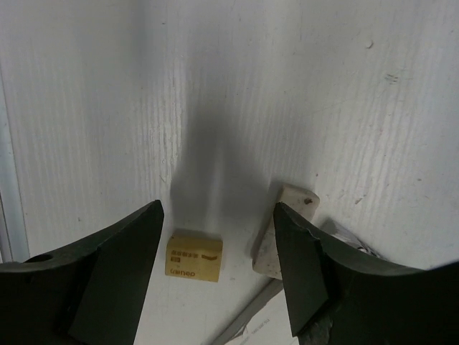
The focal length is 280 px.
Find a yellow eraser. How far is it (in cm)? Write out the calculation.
Pixel: (193, 258)
Edge pixels: (166, 255), (221, 261)
Size in pixels = √((221 - 166)² + (261 - 255)²) = 55 px
True size ≈ 3.2 cm
Distance from the camera = focal length × true size / size in pixels = 280 × 3.2 / 55 = 16.3 cm
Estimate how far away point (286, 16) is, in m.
0.132
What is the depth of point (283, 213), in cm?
12.9
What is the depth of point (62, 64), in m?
0.146
